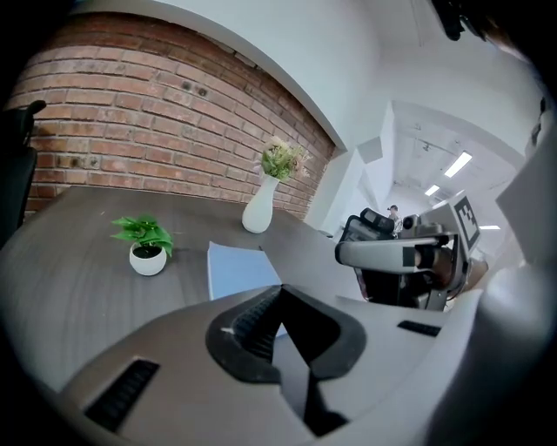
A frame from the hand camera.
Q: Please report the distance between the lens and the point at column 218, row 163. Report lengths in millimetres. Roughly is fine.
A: 557
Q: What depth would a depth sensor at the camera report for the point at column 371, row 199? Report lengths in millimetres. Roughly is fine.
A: 2964
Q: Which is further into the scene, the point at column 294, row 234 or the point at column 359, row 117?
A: point at column 359, row 117
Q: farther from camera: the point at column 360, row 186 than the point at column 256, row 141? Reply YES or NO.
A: YES.
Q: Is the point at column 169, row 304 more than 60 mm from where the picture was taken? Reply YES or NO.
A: YES.
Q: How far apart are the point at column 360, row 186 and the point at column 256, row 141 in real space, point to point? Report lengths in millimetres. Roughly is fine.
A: 2179
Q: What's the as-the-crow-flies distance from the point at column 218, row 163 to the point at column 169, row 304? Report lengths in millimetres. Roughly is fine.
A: 593
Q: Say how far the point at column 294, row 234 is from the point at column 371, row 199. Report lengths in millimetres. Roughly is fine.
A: 3340
